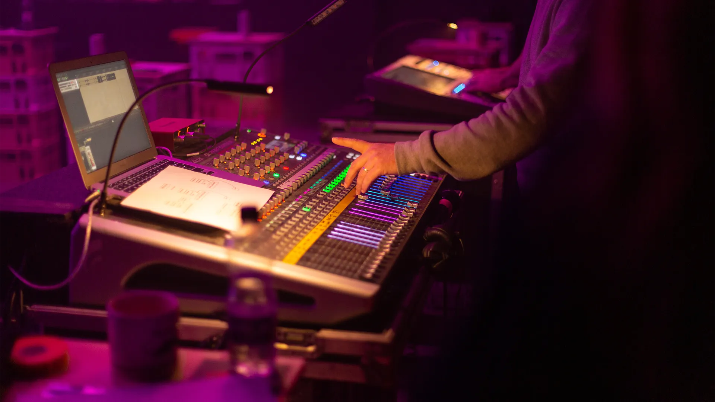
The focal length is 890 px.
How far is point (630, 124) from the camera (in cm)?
138.1
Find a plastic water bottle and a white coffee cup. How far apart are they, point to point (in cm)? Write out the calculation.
Plastic water bottle: at (251, 319), depth ~ 118.1 cm
White coffee cup: at (143, 334), depth ~ 117.0 cm
Gap in the image plane ~ 14.0 cm
Depth gap = 118.1 - 117.0 = 1.1 cm
Straight-line distance = sqrt(gap in the image plane**2 + depth gap**2) = sqrt(14.0**2 + 1.1**2) = 14.0 cm
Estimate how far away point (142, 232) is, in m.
1.319
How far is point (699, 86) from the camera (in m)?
1.366
